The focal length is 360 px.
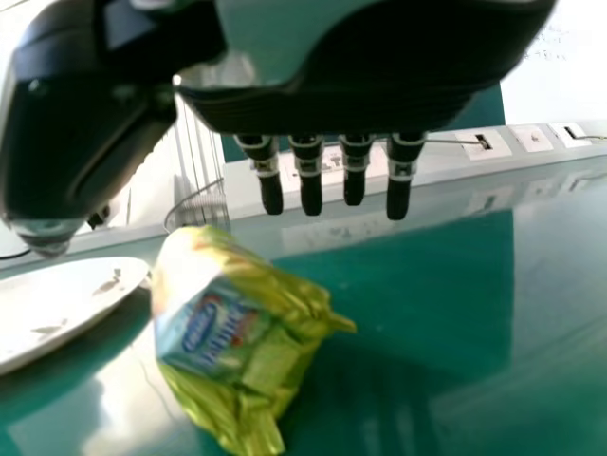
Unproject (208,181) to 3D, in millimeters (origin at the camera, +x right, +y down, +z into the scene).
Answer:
(-224, -90, 667)

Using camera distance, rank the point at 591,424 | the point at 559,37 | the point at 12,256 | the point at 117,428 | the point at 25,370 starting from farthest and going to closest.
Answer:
the point at 559,37 → the point at 12,256 → the point at 25,370 → the point at 117,428 → the point at 591,424

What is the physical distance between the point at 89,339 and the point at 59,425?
83mm

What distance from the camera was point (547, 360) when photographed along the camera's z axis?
0.365 ft

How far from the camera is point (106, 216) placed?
55.2cm

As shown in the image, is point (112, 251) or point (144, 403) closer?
point (144, 403)

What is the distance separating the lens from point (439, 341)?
5.49 inches

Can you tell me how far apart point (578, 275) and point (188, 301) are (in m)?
0.198

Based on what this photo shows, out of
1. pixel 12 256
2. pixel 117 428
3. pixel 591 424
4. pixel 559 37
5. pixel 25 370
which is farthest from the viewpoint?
pixel 559 37

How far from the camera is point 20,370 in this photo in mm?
142

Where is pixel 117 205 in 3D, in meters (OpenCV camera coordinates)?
(-0.366, -0.040, 0.573)

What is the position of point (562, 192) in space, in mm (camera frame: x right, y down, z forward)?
(308, -46, 401)

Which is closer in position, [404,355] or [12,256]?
[404,355]

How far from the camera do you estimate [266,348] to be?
0.097 meters

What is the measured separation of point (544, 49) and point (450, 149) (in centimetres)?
47.4

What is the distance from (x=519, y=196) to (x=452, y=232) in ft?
0.604

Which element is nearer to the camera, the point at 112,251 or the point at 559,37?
the point at 112,251

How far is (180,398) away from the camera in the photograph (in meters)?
0.092

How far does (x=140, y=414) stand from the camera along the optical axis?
0.373ft

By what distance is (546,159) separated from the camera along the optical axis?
27.67 inches

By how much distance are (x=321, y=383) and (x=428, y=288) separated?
9.4 centimetres

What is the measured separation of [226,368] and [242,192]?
53.3cm

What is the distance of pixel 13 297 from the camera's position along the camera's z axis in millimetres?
285
